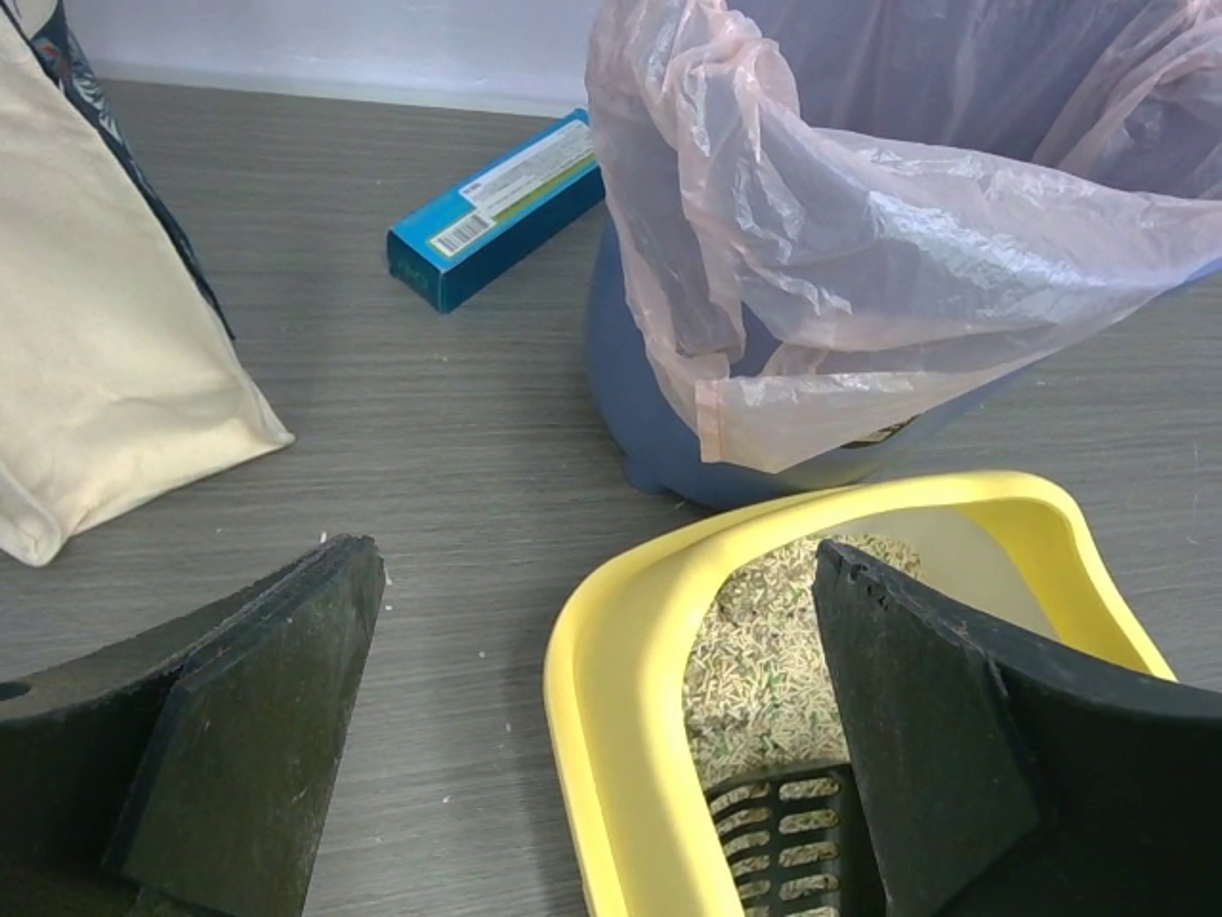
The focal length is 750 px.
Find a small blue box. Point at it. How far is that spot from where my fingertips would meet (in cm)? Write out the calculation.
Where the fingertips would meet: at (595, 554), depth ≈ 14.9 cm
Small blue box: at (447, 249), depth ≈ 46.2 cm
Forward = object depth - fingertip depth = 46.2 - 14.9 = 31.3 cm
Right of the fingertips ≈ -9.8 cm
Down from the fingertips ≈ -15.0 cm
Total distance = √(forward² + right² + down²) = √(31.3² + (-9.8)² + (-15.0)²) = 36.1 cm
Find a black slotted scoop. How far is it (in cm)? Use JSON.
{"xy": [791, 822], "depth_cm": 36.2}
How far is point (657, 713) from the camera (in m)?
0.262
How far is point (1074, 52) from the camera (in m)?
0.336
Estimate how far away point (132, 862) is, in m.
0.071
